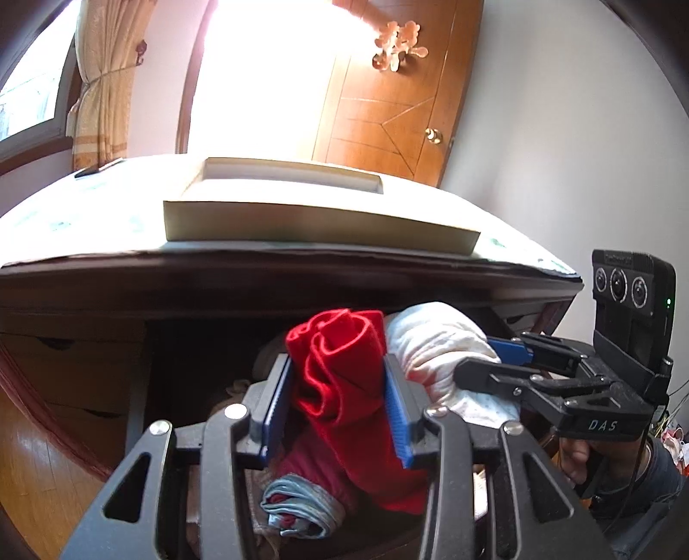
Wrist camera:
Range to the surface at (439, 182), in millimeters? 962 mm.
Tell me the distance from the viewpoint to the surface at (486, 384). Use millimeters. 116 mm.
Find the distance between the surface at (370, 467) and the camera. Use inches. 4.2 in.
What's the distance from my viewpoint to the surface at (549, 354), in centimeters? 14.2 cm.
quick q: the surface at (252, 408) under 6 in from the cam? Yes.
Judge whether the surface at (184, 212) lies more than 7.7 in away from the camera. No.
